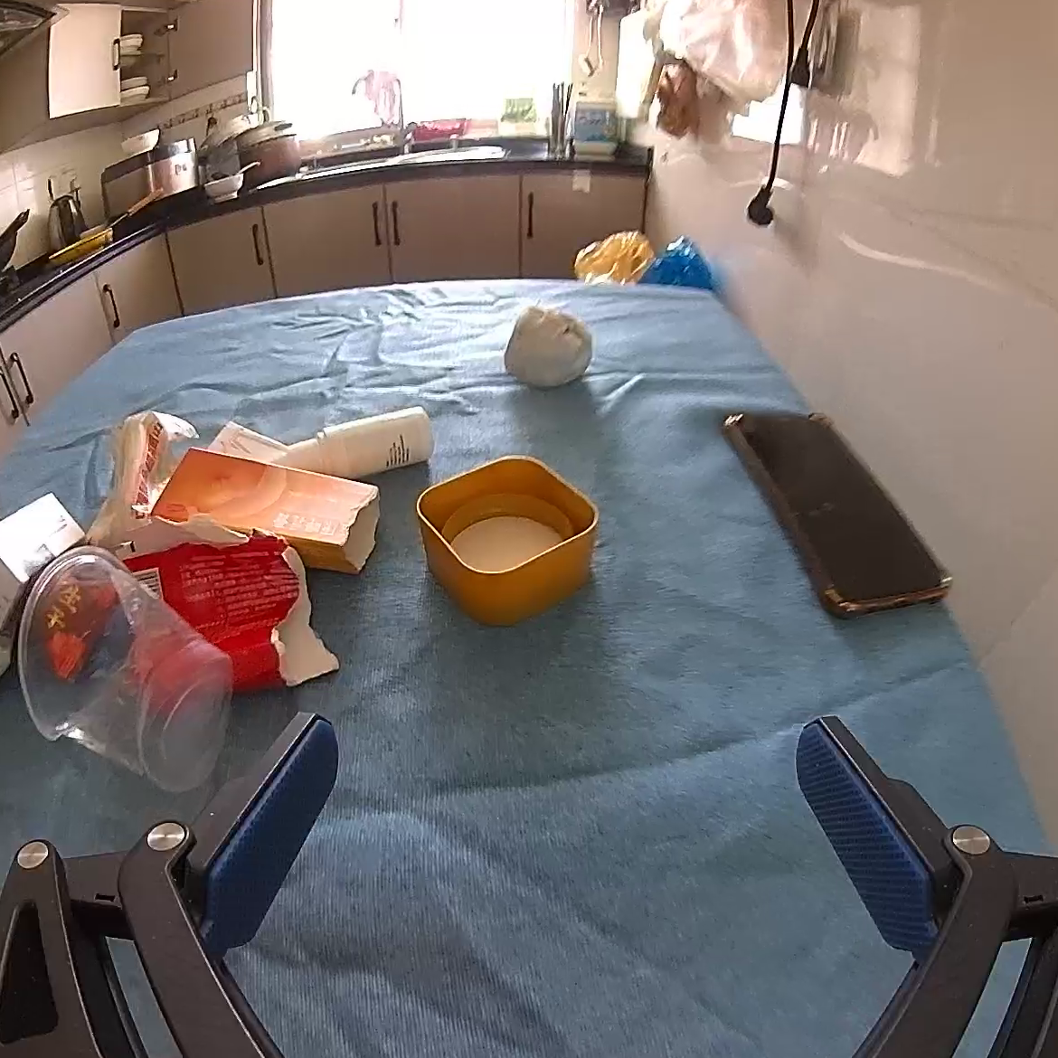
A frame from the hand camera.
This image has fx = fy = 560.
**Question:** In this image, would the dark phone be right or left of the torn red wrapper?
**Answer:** right

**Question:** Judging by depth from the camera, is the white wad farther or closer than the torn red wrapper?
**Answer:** farther

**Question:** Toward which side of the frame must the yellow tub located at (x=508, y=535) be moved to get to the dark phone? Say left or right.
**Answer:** right

